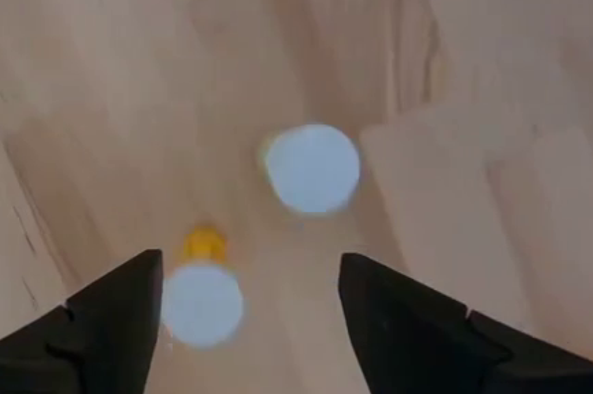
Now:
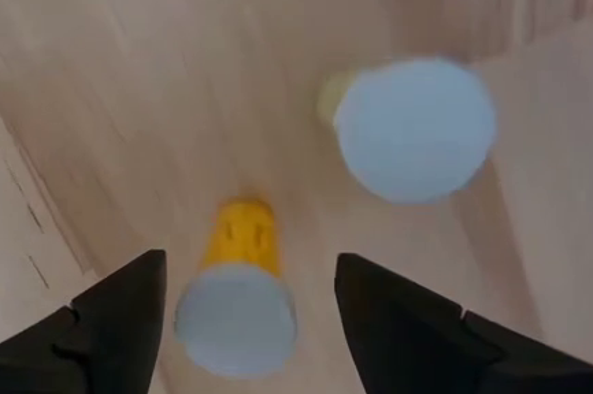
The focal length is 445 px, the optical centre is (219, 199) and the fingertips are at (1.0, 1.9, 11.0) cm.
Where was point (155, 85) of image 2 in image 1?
[133, 140]
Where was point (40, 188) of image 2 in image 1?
[38, 221]
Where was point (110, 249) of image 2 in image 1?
[91, 268]
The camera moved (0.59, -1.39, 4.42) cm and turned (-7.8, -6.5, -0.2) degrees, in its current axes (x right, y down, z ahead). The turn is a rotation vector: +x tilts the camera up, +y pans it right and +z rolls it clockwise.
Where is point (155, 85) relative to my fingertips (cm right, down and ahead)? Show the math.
Same point in image 1: (133, 140)
Lens distortion: small
With the camera's turn undone = (133, 140) rotated by (7.8, 6.5, 0.2) degrees = (183, 78)
Disparity in x = 183 - 155 = 28 px
Pixels from centre = 183 - 219 = -36 px
Depth = (focal length * move right - pixels from centre * move ahead) / disparity = (445 * 0.59 - (-36) * 4.42) / 28 = (262.55 - (-159.12)) / 28 = 421.67 / 28 = 15.1 cm
Right of the camera = (x - centre x) * depth / focal length = (155 - 219) * 15.1 / 445 = -2.2 cm
Down from the camera = (y - centre y) * depth / focal length = (85 - 199) * 15.1 / 445 = -3.9 cm
Offset = (right, down, depth) - fingertips = (-2.2, -3.9, 15.1) - (1.0, 1.9, 11.0) = (-3.2, -5.8, 4.1) cm
Between the fingers? no
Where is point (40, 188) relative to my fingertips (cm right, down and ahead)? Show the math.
Same point in image 1: (38, 221)
Lens distortion: small
With the camera's turn undone = (38, 221) rotated by (7.8, 6.5, 0.2) degrees = (94, 160)
Disparity in x = 94 - 40 = 54 px
Pixels from centre = 94 - 219 = -125 px
Depth = (focal length * move right - pixels from centre * move ahead) / disparity = (445 * 0.59 - (-125) * 4.42) / 54 = (262.55 - (-552.5)) / 54 = 815.05 / 54 = 15.1 cm
Right of the camera = (x - centre x) * depth / focal length = (40 - 219) * 15.1 / 445 = -6.1 cm
Down from the camera = (y - centre y) * depth / focal length = (188 - 199) * 15.1 / 445 = -0.4 cm
Offset = (right, down, depth) - fingertips = (-6.1, -0.4, 15.1) - (1.0, 1.9, 11.0) = (-7.1, -2.3, 4.1) cm
Between the fingers? no
